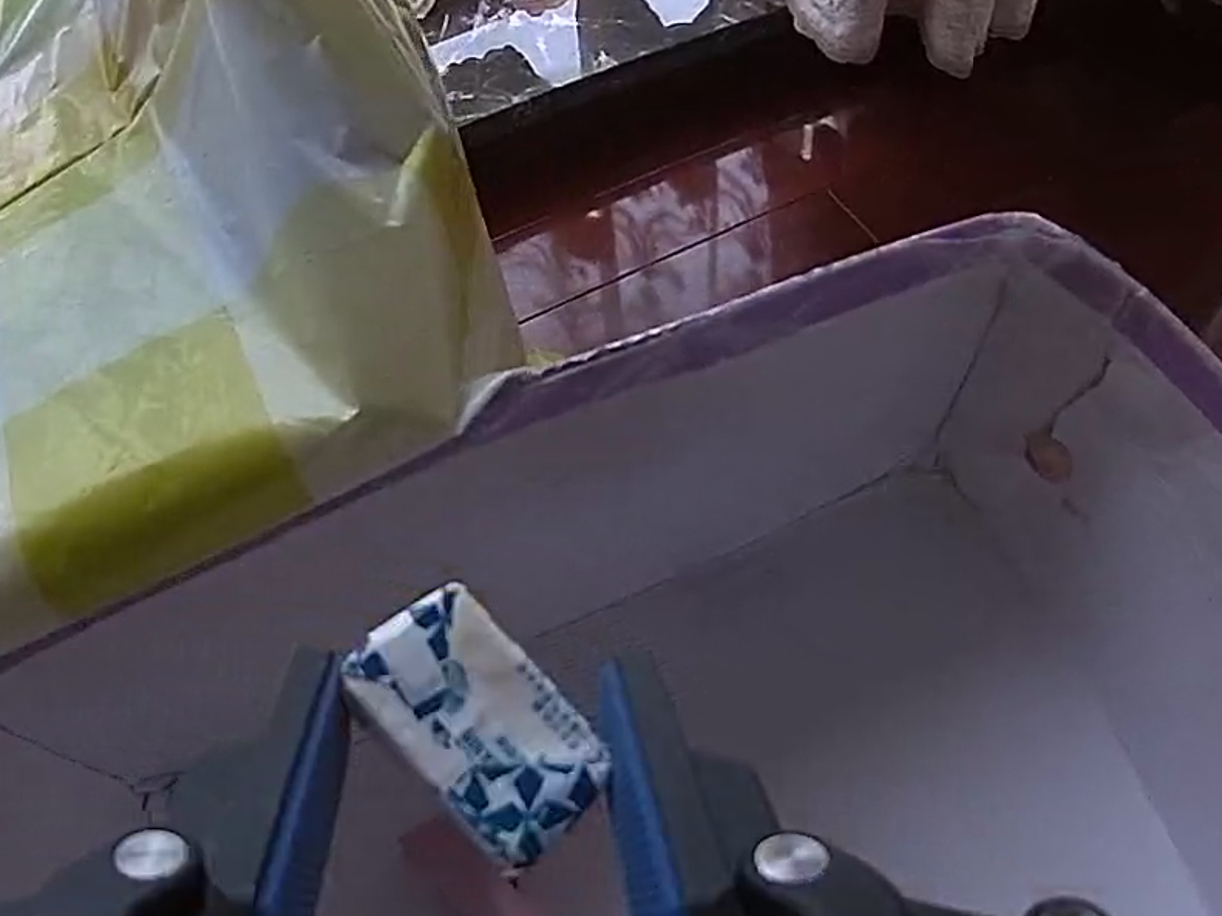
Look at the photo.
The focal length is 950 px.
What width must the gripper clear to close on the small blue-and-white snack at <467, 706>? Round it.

About 2 centimetres, judging by the image.

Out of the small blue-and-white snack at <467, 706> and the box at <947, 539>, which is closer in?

The small blue-and-white snack is in front.

